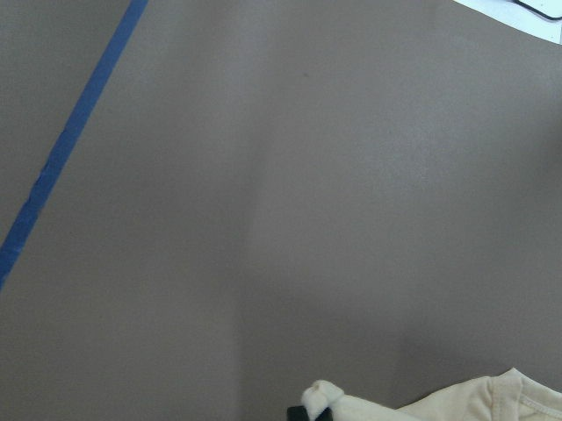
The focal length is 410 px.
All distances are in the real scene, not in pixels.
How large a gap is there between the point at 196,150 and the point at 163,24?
91 millimetres

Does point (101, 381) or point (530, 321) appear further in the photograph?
point (530, 321)

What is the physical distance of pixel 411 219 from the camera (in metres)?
0.271

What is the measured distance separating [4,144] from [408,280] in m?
0.254

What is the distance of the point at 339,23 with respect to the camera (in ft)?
0.979

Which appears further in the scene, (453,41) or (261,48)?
(453,41)

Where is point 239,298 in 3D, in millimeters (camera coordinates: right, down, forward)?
(-24, 50, 236)

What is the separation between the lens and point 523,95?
318 millimetres

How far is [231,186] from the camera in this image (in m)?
0.252

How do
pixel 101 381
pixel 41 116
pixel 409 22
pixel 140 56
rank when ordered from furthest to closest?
1. pixel 409 22
2. pixel 140 56
3. pixel 41 116
4. pixel 101 381

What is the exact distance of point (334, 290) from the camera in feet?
0.816

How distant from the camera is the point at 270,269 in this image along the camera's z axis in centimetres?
24.4

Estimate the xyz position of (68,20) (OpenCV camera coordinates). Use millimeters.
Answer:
(-135, -122, 256)

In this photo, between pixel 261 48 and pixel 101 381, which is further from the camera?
pixel 261 48

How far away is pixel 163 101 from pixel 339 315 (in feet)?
0.561

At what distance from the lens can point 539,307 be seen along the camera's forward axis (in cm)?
27.5

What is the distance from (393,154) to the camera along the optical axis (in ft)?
0.921

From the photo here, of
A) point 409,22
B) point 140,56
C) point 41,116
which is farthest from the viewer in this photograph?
point 409,22

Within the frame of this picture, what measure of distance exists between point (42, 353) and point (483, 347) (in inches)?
10.11

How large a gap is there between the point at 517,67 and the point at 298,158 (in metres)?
0.202

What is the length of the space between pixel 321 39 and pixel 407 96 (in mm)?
74

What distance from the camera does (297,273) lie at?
24.7 cm

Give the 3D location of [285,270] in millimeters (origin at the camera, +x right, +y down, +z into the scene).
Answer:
(3, 35, 246)
